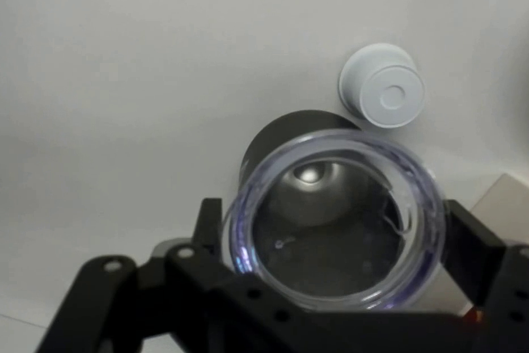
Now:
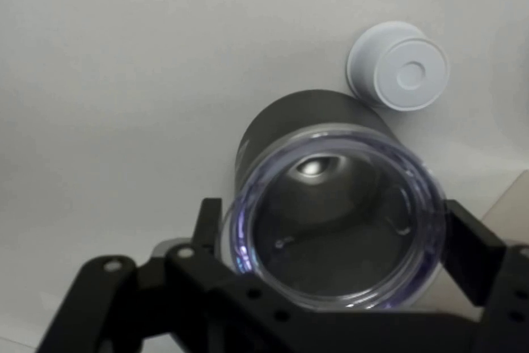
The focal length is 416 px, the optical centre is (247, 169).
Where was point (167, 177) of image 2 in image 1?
[179, 184]
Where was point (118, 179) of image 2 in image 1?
[136, 185]
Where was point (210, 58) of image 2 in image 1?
[216, 78]
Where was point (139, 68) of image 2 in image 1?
[153, 87]
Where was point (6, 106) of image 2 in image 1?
[35, 122]
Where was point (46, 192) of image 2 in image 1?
[72, 197]
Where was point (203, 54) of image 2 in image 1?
[210, 75]
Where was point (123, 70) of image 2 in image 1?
[139, 89]
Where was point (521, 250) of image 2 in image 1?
on the gripper
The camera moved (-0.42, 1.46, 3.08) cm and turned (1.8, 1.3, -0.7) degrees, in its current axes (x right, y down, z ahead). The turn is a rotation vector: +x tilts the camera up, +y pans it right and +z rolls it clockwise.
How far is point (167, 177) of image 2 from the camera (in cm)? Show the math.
Match in image 1: (179, 184)
Lens distortion: small
Corrected for the turn = (179, 184) rotated by (-1.8, -1.3, 0.7) degrees = (169, 196)
Disparity in y = 196 - 177 = 19 px
Pixels from centre = 196 - 169 = 27 px
Depth = (focal length * move down - pixels from centre * move ahead) / disparity = (416 * 1.46 - 27 * 3.08) / 19 = (607.36 - 83.16) / 19 = 524.2 / 19 = 27.6 cm
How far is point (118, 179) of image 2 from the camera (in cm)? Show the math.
Match in image 1: (136, 185)
Lens distortion: small
Corrected for the turn = (136, 185) rotated by (-1.8, -1.3, 0.7) degrees = (125, 197)
Disparity in y = 197 - 179 = 18 px
Pixels from centre = 197 - 169 = 28 px
Depth = (focal length * move down - pixels from centre * move ahead) / disparity = (416 * 1.46 - 28 * 3.08) / 18 = (607.36 - 86.24) / 18 = 521.12 / 18 = 29.0 cm
